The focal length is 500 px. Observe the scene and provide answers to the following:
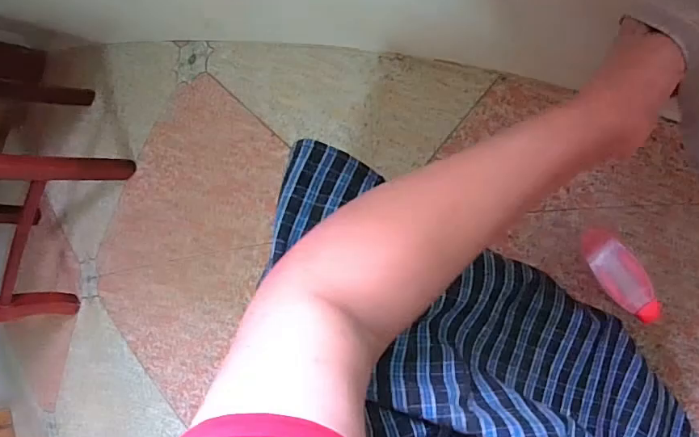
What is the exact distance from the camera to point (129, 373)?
1027 mm

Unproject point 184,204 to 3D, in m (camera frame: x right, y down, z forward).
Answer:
(-0.325, -0.038, 0.946)

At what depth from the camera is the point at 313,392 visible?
0.21m

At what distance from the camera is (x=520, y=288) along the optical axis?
0.38 m

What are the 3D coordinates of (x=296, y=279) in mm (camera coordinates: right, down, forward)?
(-30, 33, 277)

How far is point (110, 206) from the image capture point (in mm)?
1081

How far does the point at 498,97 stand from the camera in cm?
65.1

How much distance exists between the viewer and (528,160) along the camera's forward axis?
0.27 m

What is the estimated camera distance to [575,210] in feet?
1.93

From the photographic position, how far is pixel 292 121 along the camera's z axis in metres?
0.82

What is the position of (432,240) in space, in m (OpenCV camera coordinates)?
(0.045, 0.012, 0.270)

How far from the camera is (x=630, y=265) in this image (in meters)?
0.32
